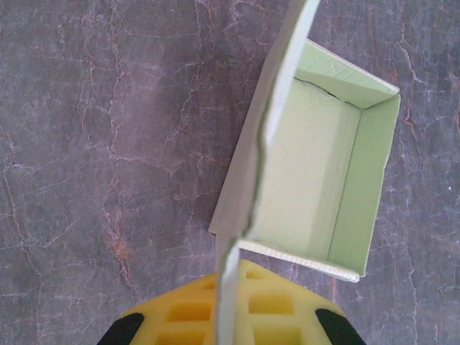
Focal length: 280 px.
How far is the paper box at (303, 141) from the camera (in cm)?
21.3
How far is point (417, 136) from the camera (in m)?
0.272
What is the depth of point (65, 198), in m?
0.185
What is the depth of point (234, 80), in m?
0.225
